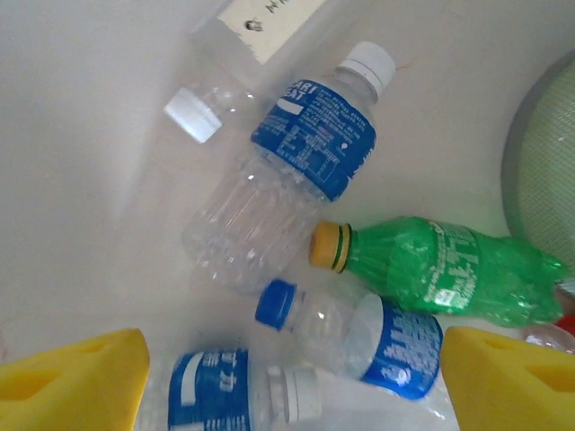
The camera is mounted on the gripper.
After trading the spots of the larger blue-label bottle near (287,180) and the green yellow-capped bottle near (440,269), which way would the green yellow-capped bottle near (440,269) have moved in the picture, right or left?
left
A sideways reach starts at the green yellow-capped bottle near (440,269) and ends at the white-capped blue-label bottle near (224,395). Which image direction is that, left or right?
left
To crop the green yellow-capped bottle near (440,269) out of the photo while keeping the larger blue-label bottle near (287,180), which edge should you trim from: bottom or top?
bottom
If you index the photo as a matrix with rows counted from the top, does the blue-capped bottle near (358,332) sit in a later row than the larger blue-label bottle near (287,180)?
yes
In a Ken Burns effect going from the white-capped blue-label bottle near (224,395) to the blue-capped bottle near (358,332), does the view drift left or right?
right
